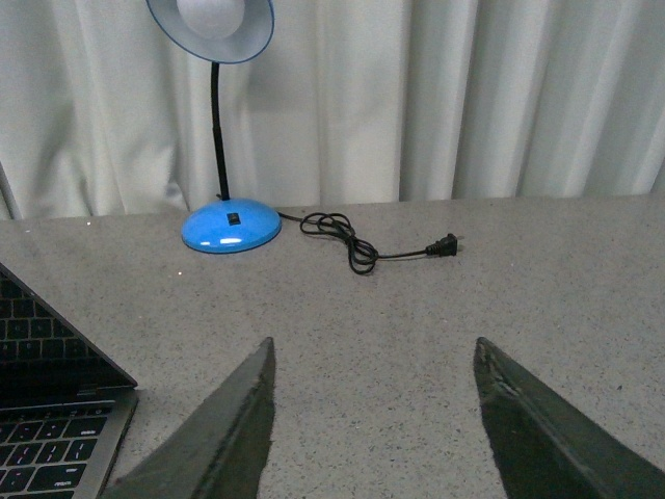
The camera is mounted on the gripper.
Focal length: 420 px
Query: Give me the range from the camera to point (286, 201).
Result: approximately 669 mm
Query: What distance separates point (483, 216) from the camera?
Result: approximately 631 mm
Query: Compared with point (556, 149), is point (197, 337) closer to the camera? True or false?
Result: true
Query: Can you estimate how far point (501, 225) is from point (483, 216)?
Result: approximately 34 mm
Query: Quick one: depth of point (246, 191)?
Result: approximately 654 mm
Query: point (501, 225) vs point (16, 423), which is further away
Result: point (501, 225)
